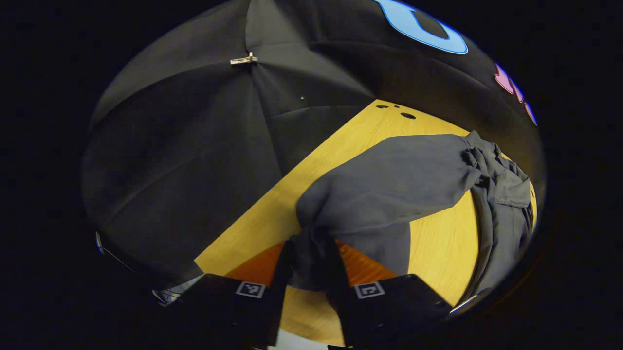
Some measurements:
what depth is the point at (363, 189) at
18.0 cm
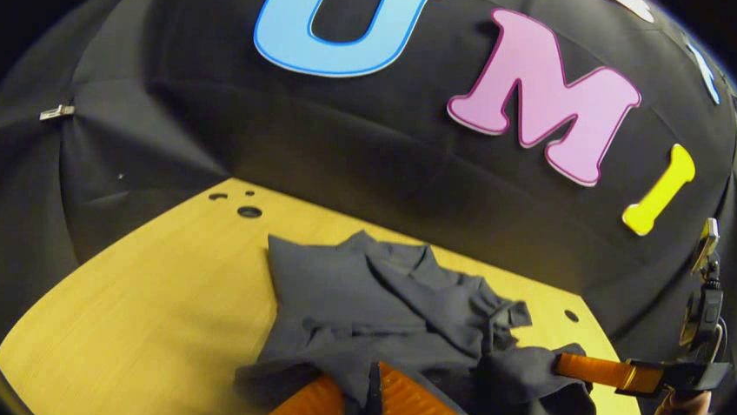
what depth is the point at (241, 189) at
64.9 cm
